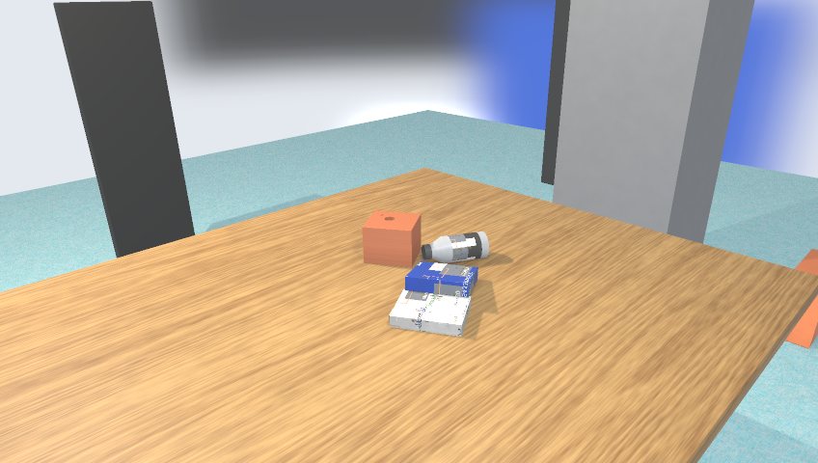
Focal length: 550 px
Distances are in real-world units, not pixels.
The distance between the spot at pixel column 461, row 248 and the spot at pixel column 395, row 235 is 13.0cm.
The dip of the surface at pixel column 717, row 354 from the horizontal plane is 0°.
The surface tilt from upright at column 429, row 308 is 90°.
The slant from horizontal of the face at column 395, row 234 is 89°.
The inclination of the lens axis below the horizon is 23°.
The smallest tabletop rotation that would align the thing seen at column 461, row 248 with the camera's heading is 75°.
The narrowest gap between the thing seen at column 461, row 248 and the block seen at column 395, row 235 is 1.3cm.
